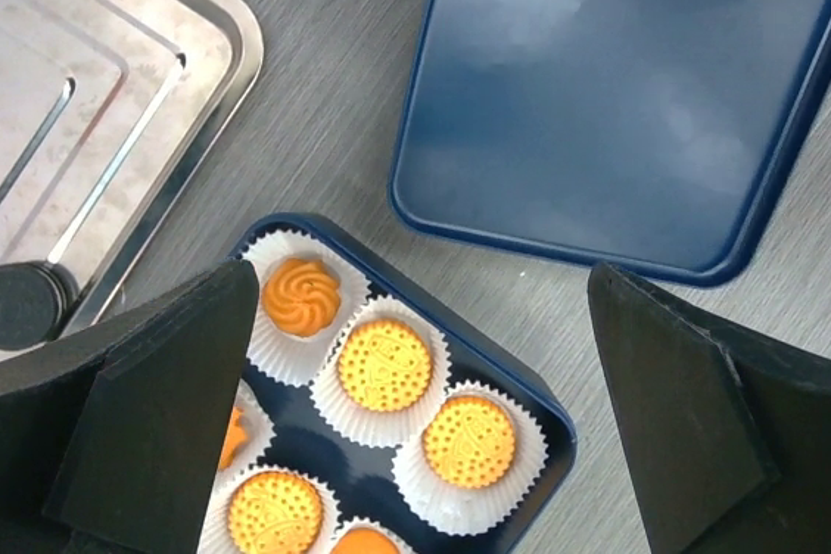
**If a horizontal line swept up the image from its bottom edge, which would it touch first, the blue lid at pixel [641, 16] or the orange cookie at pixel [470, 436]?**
the orange cookie

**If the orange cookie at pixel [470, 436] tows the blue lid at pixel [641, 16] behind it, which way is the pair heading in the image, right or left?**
left

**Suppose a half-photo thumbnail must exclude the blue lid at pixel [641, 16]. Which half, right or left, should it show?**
left

